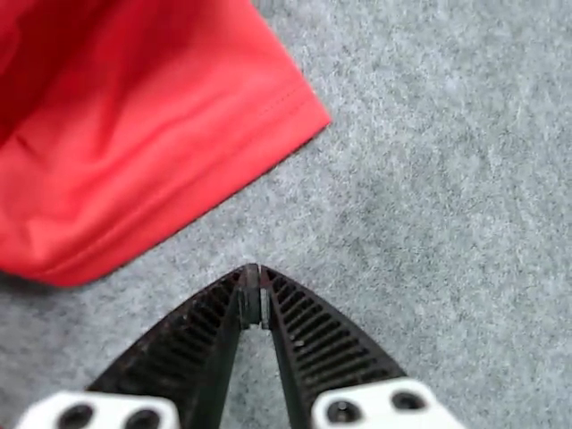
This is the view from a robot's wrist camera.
Determine whether the spot at (146, 313) or the spot at (121, 375) is closer to the camera. The spot at (121, 375).
depth of the spot at (427, 379)
I need it in inches. 7.2 inches.
I'm trying to tell which is farther from the camera, the red shirt @ (115, 134) or the spot at (426, 42). The spot at (426, 42).
Does the spot at (197, 107) appear closer to the camera than the spot at (521, 364) in this picture? (yes/no) Yes.
